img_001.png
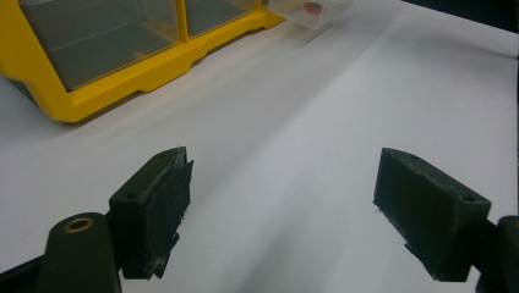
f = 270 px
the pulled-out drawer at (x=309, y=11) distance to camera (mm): 311
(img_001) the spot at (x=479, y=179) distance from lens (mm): 216
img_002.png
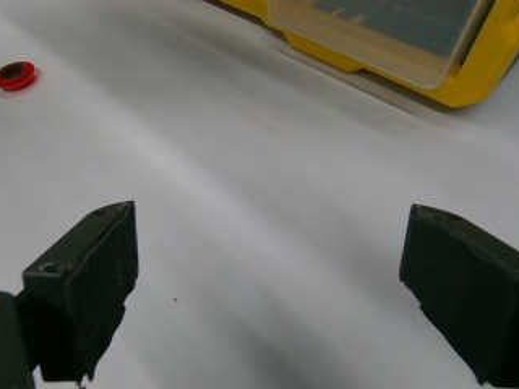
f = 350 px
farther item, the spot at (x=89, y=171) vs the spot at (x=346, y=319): spot at (x=89, y=171)
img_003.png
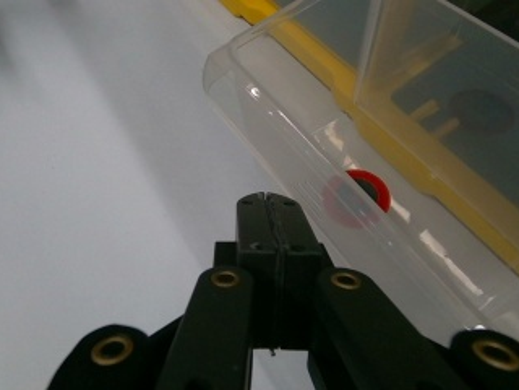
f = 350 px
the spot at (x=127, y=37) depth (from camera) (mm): 279
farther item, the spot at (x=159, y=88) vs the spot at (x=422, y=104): spot at (x=159, y=88)
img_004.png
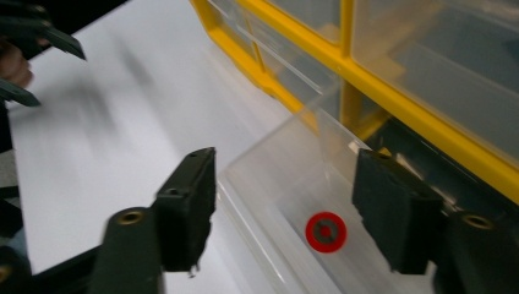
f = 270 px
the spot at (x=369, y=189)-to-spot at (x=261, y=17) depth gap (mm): 98
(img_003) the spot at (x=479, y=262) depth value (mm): 180
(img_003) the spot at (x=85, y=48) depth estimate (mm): 280
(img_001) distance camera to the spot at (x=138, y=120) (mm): 226
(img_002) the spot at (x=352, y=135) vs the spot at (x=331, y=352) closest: spot at (x=331, y=352)
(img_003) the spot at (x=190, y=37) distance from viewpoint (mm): 269
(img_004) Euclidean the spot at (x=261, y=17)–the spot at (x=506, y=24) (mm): 146
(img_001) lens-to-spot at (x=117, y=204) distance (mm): 65
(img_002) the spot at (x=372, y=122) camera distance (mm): 207
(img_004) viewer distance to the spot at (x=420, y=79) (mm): 111
